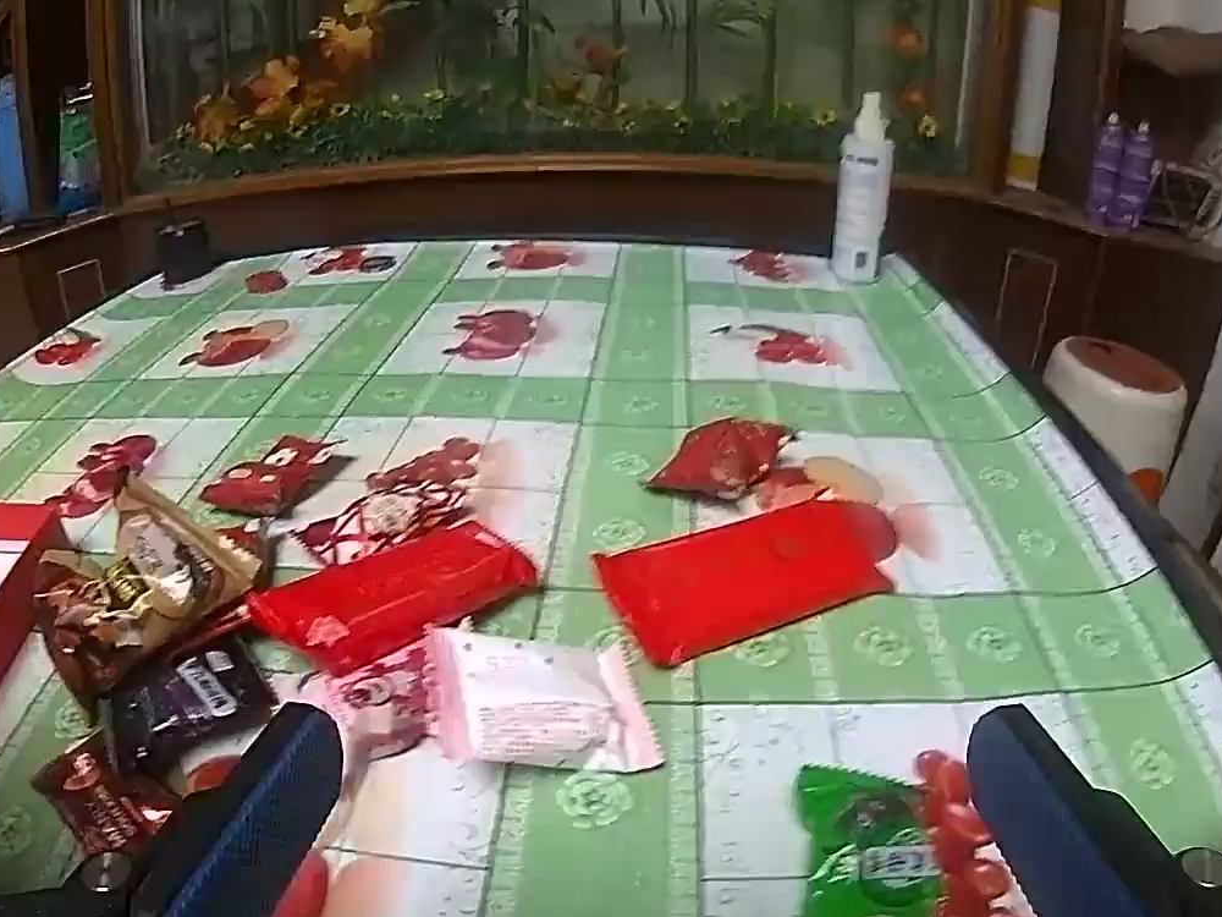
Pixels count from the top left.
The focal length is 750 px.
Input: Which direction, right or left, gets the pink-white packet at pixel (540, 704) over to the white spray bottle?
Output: Right.
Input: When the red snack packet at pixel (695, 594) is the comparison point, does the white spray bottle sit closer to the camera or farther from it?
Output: Farther.
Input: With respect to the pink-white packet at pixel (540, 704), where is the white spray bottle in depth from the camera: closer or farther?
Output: Farther.
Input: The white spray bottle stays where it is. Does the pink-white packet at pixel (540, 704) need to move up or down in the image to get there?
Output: Up.
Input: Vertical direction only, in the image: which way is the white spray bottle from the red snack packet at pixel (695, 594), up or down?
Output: Up.
